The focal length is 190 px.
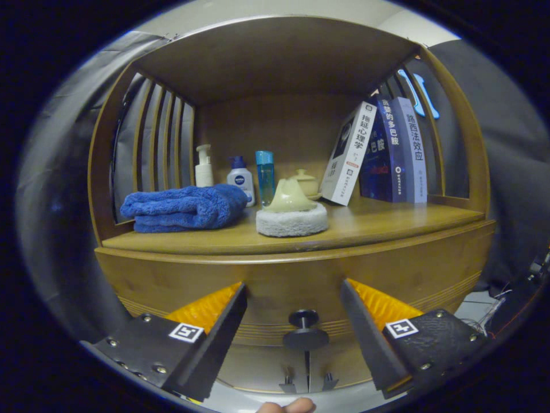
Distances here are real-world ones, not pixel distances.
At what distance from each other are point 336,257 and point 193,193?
17.9 centimetres

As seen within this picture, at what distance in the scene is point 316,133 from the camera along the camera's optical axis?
1.547 ft

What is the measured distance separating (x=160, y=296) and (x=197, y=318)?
0.375 ft

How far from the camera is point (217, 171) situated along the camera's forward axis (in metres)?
0.501

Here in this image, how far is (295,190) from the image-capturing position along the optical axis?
0.618 ft

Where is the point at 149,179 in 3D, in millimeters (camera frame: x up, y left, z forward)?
(62, 243, 299)

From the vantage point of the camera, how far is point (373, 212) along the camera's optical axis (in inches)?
9.30

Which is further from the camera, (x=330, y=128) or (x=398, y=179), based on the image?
(x=330, y=128)

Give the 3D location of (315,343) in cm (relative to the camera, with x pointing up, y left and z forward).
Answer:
(-11.6, -2.7, 10.1)

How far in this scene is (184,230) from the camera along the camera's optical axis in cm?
22.3

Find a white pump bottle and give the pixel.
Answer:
[203, 167]

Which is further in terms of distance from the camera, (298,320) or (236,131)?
(236,131)

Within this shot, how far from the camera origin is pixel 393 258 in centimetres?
13.0

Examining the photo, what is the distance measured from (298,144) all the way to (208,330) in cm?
49.5

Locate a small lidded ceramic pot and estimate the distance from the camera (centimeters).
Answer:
(306, 183), 38.2 centimeters

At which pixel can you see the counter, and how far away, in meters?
(381, 223), 0.172 meters

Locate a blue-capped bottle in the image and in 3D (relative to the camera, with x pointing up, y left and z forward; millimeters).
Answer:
(240, 176), at (80, 81, 427)

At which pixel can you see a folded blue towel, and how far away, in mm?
(183, 207), 207 mm

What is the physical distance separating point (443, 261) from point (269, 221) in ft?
0.620

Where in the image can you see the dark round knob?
(305, 331)

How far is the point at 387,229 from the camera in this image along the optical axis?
150mm

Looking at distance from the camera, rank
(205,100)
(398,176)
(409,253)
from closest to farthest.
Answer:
(409,253)
(398,176)
(205,100)

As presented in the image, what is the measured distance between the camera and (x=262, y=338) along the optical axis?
143 millimetres
